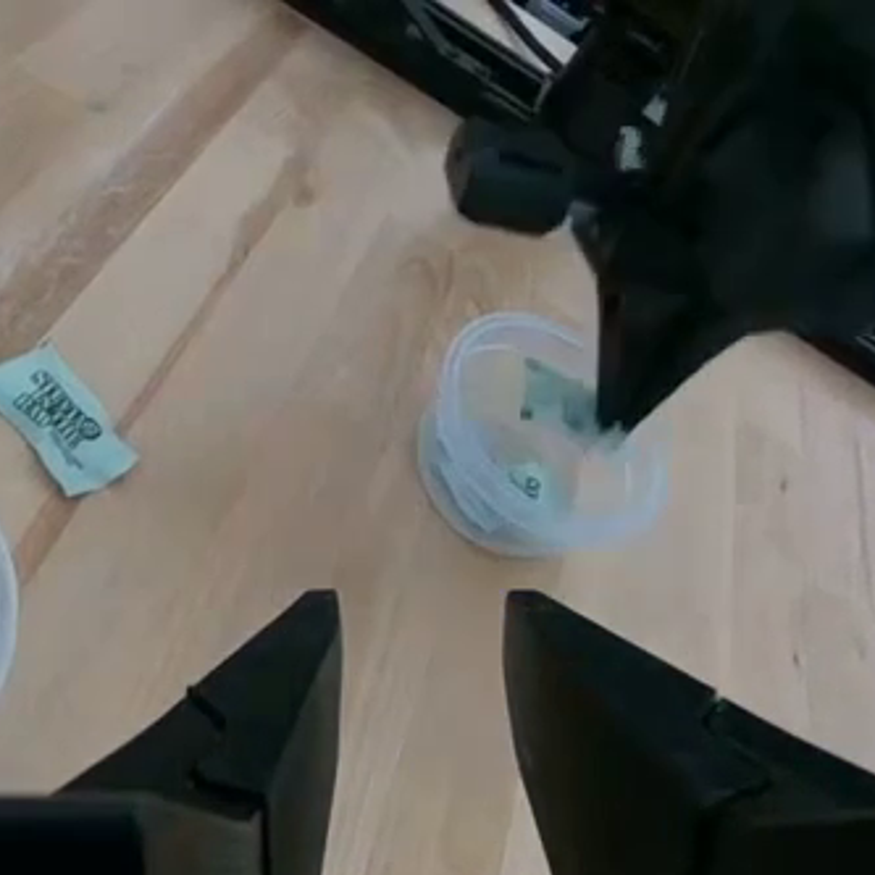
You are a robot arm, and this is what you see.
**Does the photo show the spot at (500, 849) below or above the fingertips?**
In the photo, the spot at (500, 849) is below the fingertips.

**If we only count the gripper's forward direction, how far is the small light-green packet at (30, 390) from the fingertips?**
Roughly 204 millimetres.

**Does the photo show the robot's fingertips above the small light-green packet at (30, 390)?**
No.

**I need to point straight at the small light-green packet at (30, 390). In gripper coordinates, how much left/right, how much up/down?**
Move the gripper 122 millimetres to the left and 22 millimetres down.

